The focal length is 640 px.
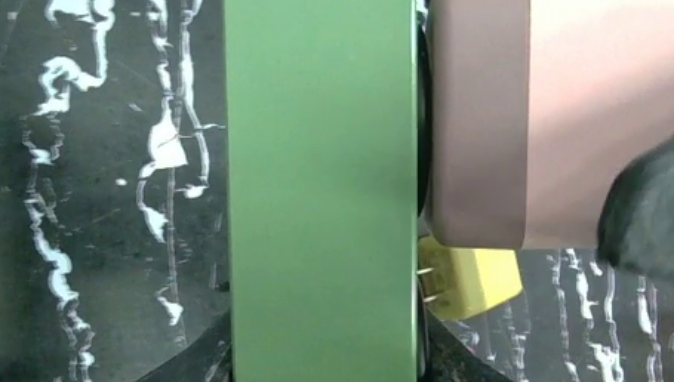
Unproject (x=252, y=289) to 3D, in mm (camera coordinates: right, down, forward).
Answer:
(-13, 15, 95)

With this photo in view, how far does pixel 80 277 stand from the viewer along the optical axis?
0.222m

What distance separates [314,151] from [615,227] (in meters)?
0.043

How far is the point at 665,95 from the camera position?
0.098m

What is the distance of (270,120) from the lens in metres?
0.093

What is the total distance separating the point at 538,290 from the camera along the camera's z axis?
0.367m

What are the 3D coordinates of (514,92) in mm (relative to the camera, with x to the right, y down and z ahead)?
(27, -15, 97)

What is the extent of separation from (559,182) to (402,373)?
0.038 meters

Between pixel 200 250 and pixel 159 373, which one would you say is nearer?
pixel 159 373

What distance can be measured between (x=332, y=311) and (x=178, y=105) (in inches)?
6.99

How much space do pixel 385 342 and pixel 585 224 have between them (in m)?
0.036

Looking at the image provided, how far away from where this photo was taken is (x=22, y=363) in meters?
0.206

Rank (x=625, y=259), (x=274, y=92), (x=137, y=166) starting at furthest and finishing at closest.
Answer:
(x=137, y=166) → (x=274, y=92) → (x=625, y=259)

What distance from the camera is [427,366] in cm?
11.1

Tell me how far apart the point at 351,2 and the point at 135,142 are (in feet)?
0.553

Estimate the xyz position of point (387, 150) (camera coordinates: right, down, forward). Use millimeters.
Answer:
(7, -6, 93)

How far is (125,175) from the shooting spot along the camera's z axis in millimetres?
237

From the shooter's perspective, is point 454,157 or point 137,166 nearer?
point 454,157

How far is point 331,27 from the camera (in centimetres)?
9.3

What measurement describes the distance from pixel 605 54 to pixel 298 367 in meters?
0.067

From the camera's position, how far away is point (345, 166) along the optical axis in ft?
0.307

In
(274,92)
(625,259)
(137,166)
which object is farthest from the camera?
(137,166)

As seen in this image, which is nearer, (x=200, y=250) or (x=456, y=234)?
(x=456, y=234)
